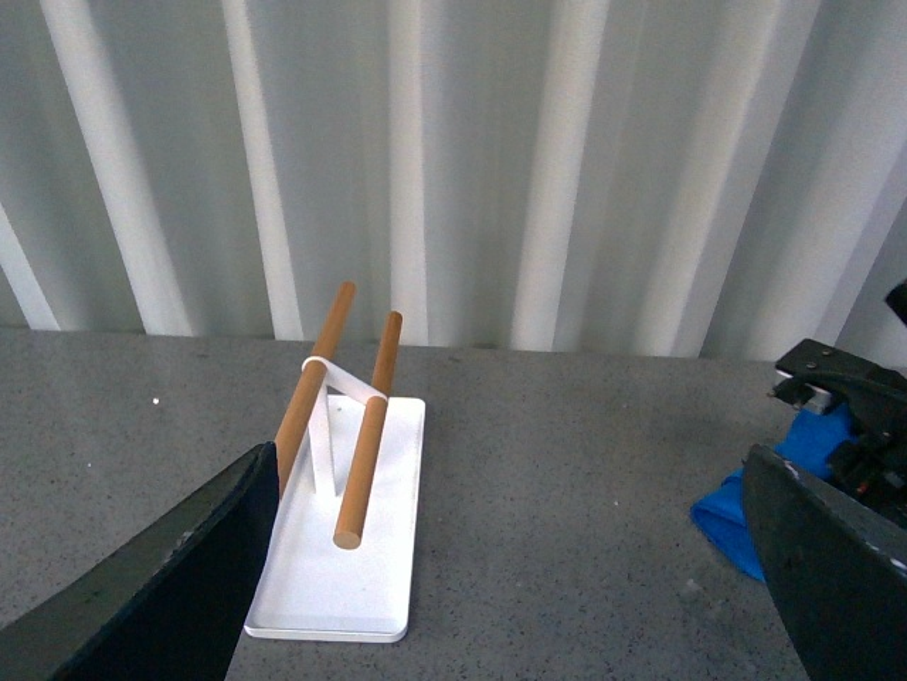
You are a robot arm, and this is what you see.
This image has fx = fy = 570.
Must the jaws be moved left so they line up with the bright royal-blue fuzzy cloth towel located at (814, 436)?
Answer:
No
In the direction the gripper is pointing, how far off is the bright royal-blue fuzzy cloth towel? Measure in cm.
Answer:
19.8
